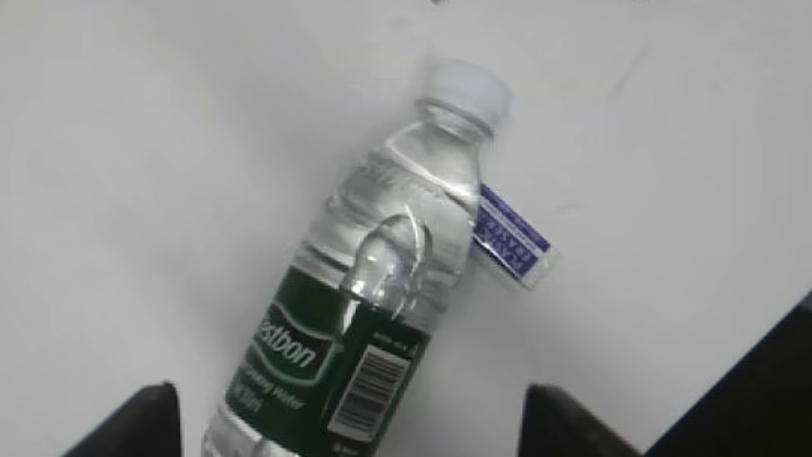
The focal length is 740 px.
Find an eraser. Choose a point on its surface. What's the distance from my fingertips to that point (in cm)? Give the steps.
Where the fingertips would meet: pixel (345, 435), depth: about 12.0 cm
Eraser: pixel (503, 236), depth: about 29.5 cm
Ahead = object depth - fingertip depth = 29.5 - 12.0 = 17.5 cm
Right of the fingertips: about 6.7 cm
Down from the fingertips: about -3.3 cm
Total distance = sqrt(ahead^2 + right^2 + down^2) = sqrt(17.5^2 + 6.7^2 + (-3.3)^2) = 19.0 cm
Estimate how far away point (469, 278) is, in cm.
30.5
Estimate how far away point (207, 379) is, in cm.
29.9
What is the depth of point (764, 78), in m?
0.312
